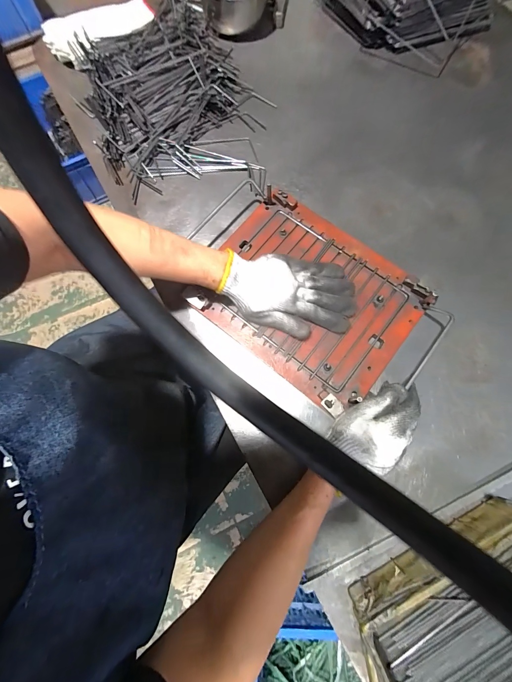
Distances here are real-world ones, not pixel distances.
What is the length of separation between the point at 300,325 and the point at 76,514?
0.987ft

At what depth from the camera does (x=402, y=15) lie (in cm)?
51.8

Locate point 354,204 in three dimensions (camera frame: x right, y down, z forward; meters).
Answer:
(0.160, -0.222, 0.463)

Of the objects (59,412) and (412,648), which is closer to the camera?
(59,412)

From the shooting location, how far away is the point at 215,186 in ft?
1.591

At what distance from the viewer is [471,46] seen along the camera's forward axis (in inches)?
22.74

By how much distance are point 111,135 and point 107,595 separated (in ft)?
2.089

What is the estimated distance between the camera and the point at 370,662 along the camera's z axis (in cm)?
26.6

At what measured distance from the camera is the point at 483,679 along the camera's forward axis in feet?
0.981

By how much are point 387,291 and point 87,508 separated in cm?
42.8

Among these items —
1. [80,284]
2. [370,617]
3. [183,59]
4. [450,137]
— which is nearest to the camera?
[370,617]

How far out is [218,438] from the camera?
50.7cm

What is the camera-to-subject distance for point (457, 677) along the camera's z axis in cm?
30.3

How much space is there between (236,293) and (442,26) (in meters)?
0.683

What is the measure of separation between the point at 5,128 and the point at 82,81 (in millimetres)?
1332

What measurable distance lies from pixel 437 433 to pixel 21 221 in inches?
20.47

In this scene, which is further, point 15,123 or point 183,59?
point 15,123

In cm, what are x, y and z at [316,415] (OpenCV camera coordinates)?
(8.2, 10.2, 39.1)

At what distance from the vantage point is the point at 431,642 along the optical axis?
31.9 centimetres

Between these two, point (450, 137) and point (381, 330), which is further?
point (450, 137)

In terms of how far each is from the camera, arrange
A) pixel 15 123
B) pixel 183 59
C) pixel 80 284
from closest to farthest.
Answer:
1. pixel 183 59
2. pixel 80 284
3. pixel 15 123

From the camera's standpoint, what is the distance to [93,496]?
213 millimetres

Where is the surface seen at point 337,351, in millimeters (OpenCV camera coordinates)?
(115, 14, 401)
